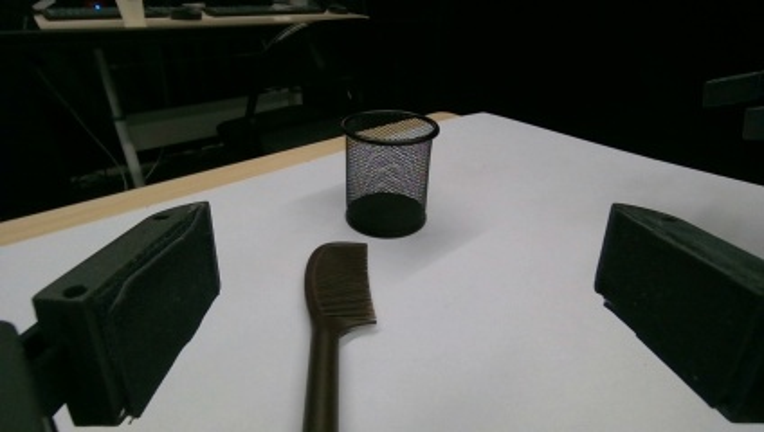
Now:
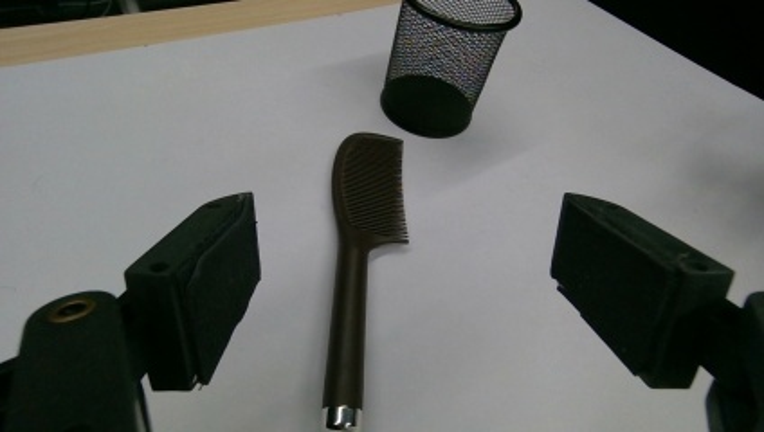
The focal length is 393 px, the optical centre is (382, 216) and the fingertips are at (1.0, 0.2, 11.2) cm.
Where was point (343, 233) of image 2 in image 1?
[315, 323]
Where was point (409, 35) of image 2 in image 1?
[357, 160]
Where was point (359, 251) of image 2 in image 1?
[330, 333]
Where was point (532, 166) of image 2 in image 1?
[488, 245]
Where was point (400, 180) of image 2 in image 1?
[367, 274]
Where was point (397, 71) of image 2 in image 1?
[355, 192]
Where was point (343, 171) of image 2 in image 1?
[314, 274]
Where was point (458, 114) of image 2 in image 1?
[413, 215]
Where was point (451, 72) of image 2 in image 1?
[399, 184]
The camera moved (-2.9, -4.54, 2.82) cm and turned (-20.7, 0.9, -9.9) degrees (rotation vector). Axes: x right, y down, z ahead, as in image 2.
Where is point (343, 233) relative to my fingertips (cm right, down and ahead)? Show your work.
Match in image 1: (315, 323)
Lens distortion: small
Corrected for the turn = (315, 323) rotated by (20.7, -0.9, 9.9) degrees = (306, 166)
Disparity in y = 166 - 233 = -67 px
Pixels from centre = 166 - 216 = -50 px
Depth = (focal length × move down - pixels from centre × move ahead) / disparity = (393 × (-4.54) - (-50) × 2.82) / (-67) = (-1784.22 - (-141)) / (-67) = -1643.22 / (-67) = 24.5 cm
Right of the camera = (x - centre x) × depth / focal length = (343 - 382) × 24.5 / 393 = -2.4 cm
Down from the camera = (y - centre y) × depth / focal length = (233 - 216) × 24.5 / 393 = 1.1 cm
From the fingertips = (right, down, depth) - fingertips = (-2.4, 1.1, 24.5) - (1.0, 0.2, 11.2) = (-3.4, 0.9, 13.3) cm
Would closing now pinch that exact spot? no
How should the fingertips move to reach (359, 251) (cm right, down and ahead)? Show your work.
Match in image 1: (330, 333)
Lens distortion: small
Corrected for the turn = (330, 333) rotated by (20.7, -0.9, 9.9) degrees = (319, 178)
Disparity in y = 178 - 251 = -73 px
Pixels from centre = 178 - 216 = -38 px
Depth = (focal length × move down - pixels from centre × move ahead) / disparity = (393 × (-4.54) - (-38) × 2.82) / (-73) = (-1784.22 - (-107.16)) / (-73) = -1677.06 / (-73) = 23.0 cm
Right of the camera = (x - centre x) × depth / focal length = (359 - 382) × 23.0 / 393 = -1.3 cm
Down from the camera = (y - centre y) × depth / focal length = (251 - 216) × 23.0 / 393 = 2.0 cm
From the fingertips = (right, down, depth) - fingertips = (-1.3, 2.0, 23.0) - (1.0, 0.2, 11.2) = (-2.3, 1.8, 11.8) cm
Would closing now pinch that exact spot? no
